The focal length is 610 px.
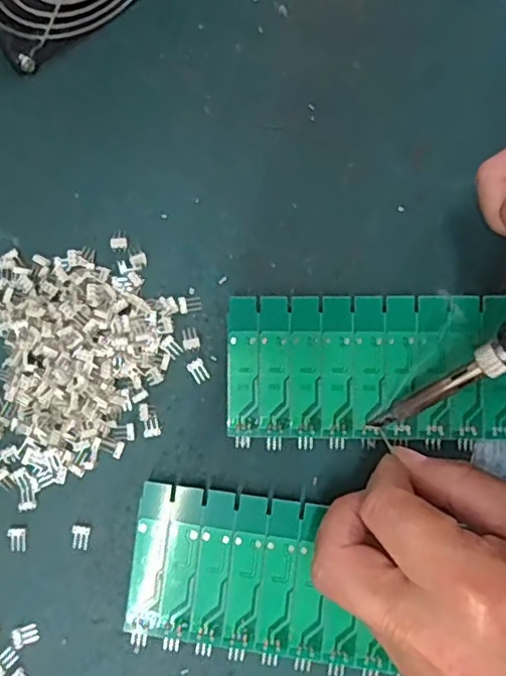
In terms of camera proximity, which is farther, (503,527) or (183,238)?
(183,238)

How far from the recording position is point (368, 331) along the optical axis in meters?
0.28

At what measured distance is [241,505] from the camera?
26.9 cm

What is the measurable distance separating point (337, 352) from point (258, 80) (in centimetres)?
14.5

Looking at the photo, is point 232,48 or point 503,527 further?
point 232,48

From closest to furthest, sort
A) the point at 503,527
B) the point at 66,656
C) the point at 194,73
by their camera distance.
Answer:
the point at 503,527 → the point at 66,656 → the point at 194,73

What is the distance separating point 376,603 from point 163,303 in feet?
0.50

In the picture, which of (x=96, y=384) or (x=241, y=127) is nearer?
(x=96, y=384)

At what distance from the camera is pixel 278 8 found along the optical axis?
12.17 inches

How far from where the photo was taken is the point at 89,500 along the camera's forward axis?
27.3 centimetres

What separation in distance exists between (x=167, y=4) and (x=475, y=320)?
0.22m

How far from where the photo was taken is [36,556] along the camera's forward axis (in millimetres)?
270

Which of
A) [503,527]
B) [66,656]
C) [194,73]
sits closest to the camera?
[503,527]

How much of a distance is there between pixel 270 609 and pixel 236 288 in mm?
142

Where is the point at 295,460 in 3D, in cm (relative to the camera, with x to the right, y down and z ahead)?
(1.8, 5.5, 28.2)

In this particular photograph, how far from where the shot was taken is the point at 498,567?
0.20 m

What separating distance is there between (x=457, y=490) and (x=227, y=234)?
150 millimetres

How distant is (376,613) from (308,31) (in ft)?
0.88

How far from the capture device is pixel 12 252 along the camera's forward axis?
0.28 metres

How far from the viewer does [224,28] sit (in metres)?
0.31

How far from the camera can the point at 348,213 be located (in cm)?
30.0

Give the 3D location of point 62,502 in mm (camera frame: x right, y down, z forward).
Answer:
(-88, 74, 272)

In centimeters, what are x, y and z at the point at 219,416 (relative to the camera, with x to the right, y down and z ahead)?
(-1.7, 3.6, 28.4)
